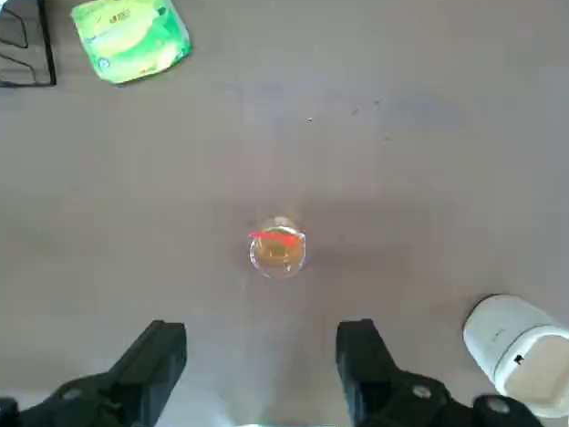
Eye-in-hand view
Point column 57, row 183 has a depth from the camera of 590 mm.
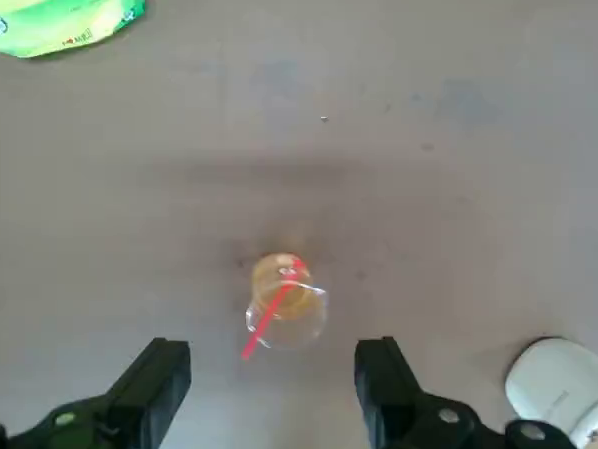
Point column 389, row 133 has a depth from the camera of 439 mm.
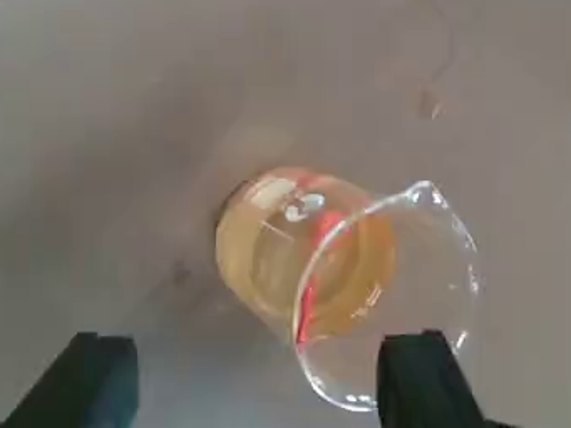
Point column 183, row 154 has a depth from the camera of 284 mm.
